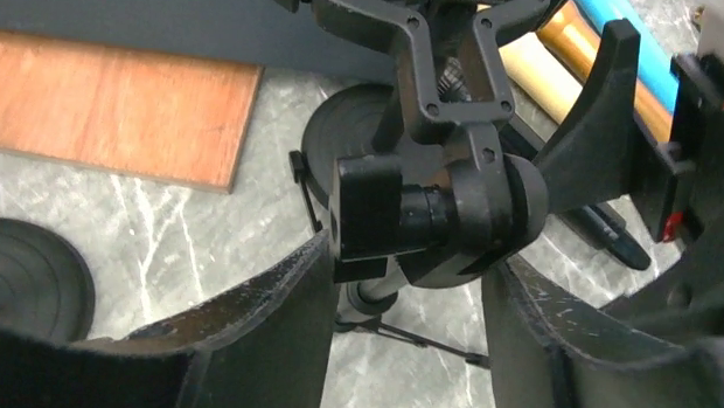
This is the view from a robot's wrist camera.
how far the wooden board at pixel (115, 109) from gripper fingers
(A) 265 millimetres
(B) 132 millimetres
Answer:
(A)
